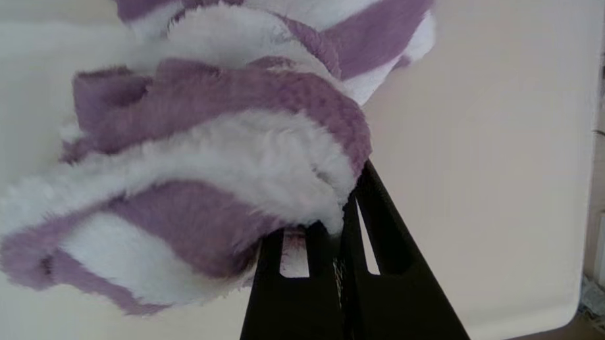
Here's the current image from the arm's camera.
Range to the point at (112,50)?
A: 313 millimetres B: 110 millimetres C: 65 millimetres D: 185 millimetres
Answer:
D
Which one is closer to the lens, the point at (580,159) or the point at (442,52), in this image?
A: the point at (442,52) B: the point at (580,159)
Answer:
A
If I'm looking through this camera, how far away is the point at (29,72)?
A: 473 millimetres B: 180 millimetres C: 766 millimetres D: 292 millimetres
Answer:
B
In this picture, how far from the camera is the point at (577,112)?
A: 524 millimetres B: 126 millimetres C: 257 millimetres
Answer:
C
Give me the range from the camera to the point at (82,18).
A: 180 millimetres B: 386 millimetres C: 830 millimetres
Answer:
A
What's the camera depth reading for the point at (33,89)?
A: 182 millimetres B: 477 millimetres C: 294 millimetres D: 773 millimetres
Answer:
A
